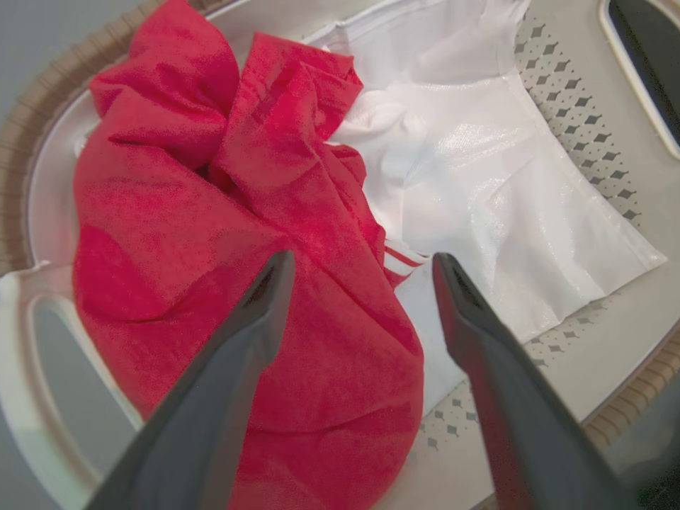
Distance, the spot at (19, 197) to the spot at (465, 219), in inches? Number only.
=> 9
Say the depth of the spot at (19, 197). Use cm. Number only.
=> 11
